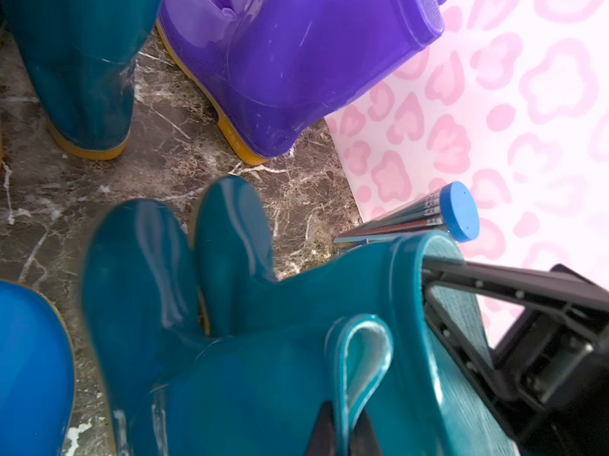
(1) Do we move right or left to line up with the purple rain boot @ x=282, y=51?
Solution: Left
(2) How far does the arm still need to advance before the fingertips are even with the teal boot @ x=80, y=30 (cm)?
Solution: 12.5 cm
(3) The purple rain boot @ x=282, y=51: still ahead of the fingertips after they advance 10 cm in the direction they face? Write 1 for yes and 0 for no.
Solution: 1
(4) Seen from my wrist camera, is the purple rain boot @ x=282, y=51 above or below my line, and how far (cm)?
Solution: Up by 11.9 cm
